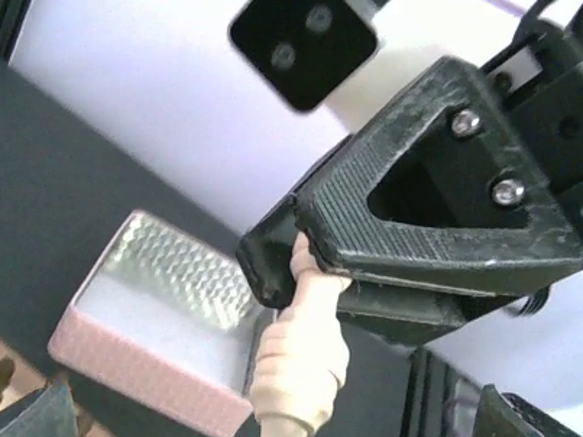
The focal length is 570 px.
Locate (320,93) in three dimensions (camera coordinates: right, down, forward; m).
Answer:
(0.010, -0.043, 0.197)

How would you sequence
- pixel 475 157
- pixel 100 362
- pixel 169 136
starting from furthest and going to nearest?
pixel 169 136, pixel 100 362, pixel 475 157

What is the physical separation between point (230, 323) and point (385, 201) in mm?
448

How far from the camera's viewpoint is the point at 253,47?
19.8 centimetres

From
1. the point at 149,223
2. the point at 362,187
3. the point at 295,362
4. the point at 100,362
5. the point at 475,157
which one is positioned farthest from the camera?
the point at 149,223

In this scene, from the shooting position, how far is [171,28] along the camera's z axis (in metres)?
0.726

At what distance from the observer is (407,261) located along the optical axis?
0.119 meters

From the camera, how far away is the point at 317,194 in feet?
0.377

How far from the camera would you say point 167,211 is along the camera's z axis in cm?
68.6

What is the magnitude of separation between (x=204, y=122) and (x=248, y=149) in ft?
0.227

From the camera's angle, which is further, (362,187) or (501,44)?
(501,44)

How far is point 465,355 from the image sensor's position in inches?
30.23

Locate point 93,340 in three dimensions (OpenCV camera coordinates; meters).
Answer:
(-0.150, 0.093, 0.423)

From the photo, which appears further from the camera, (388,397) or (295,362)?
(388,397)

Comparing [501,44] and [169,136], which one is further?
[169,136]

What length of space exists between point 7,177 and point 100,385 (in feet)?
0.855

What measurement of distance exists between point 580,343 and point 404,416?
261 millimetres

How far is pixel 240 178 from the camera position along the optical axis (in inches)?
30.06

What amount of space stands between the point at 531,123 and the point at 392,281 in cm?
7.2

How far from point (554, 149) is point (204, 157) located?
641 mm

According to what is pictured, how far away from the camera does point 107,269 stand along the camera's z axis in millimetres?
548

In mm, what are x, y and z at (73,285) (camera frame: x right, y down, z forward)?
(-198, 61, 505)

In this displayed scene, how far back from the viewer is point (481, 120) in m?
0.152
